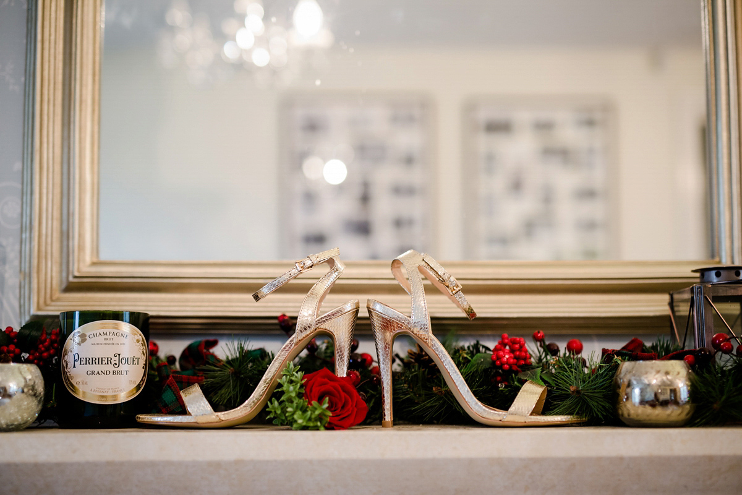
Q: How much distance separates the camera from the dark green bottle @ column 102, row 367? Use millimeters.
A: That's 712 mm.
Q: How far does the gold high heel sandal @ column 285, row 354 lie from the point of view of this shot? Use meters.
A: Its depth is about 0.727 m.
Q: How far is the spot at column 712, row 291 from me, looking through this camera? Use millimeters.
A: The camera is 746 mm from the spot at column 712, row 291.
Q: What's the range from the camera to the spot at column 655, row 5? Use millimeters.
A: That's 913 mm.
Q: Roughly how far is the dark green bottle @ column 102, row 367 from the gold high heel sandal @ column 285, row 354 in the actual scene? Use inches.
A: 6.9 in
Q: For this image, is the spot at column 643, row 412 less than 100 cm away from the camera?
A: yes
